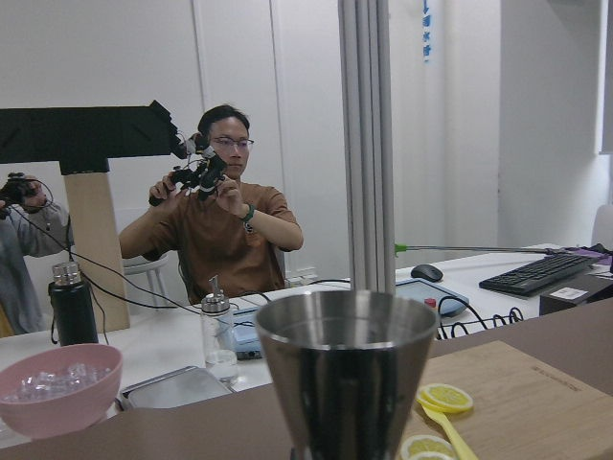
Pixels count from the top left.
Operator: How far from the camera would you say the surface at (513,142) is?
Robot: about 240 cm
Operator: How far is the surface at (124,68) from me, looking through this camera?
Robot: about 221 cm
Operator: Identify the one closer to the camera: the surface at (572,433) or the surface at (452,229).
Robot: the surface at (572,433)
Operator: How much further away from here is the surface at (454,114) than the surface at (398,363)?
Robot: about 234 cm
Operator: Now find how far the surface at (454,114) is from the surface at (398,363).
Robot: about 259 cm
